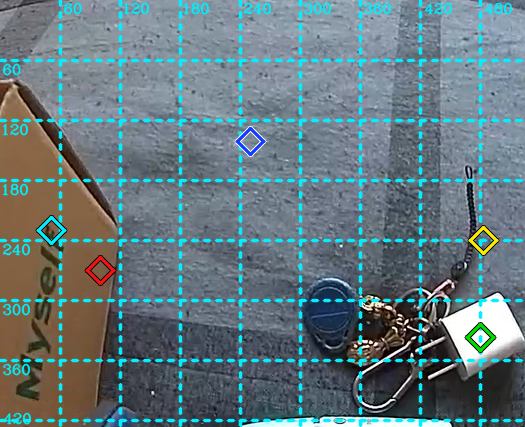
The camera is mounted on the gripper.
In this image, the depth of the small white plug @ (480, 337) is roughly 7.3 in.
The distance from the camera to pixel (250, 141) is 10.6 in.
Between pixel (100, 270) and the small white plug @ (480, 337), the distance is 6.8 in.
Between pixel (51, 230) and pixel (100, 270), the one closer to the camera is pixel (51, 230).
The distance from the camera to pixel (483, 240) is 8.9 in.
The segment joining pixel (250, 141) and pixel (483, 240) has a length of 5.3 in.
